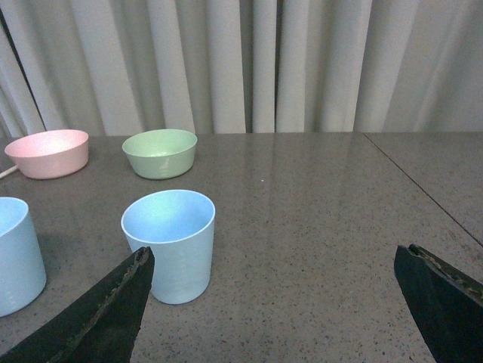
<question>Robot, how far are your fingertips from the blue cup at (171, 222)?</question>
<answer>8.1 inches.</answer>
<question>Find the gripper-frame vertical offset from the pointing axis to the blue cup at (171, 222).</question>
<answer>Down: 4.2 inches.</answer>
